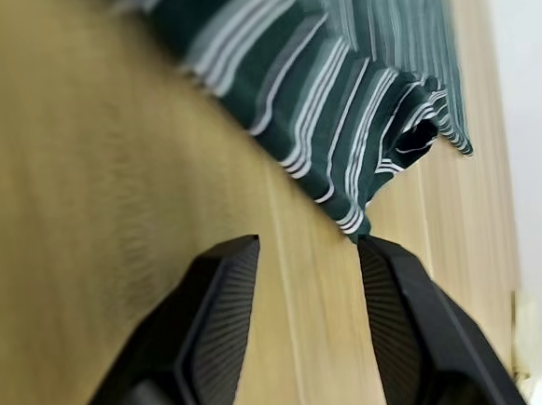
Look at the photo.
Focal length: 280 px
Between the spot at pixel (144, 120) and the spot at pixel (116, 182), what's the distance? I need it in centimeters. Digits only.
2.3
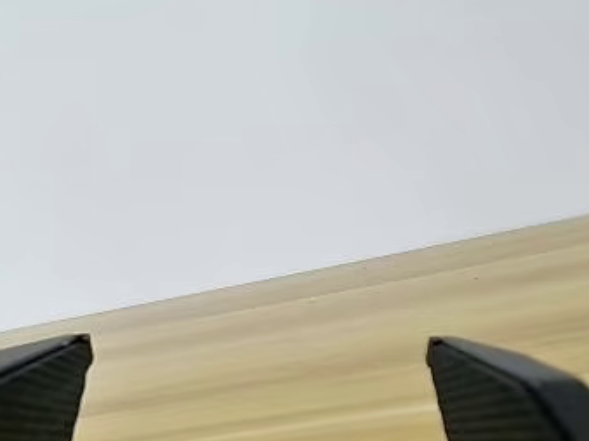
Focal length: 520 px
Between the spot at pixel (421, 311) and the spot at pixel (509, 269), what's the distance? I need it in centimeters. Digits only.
12.0
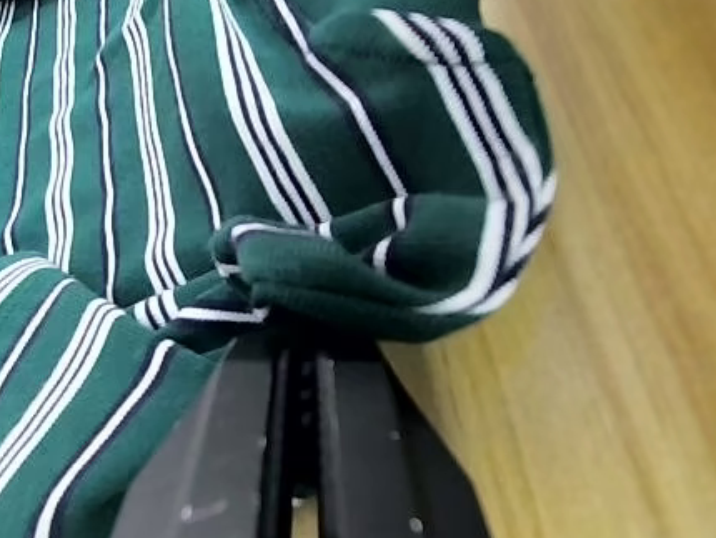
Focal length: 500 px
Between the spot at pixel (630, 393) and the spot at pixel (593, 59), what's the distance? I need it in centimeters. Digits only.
7.7
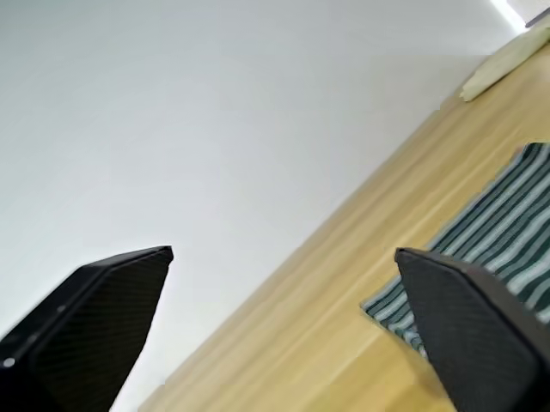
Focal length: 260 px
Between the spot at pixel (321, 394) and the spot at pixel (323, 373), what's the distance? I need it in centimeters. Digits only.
2.5
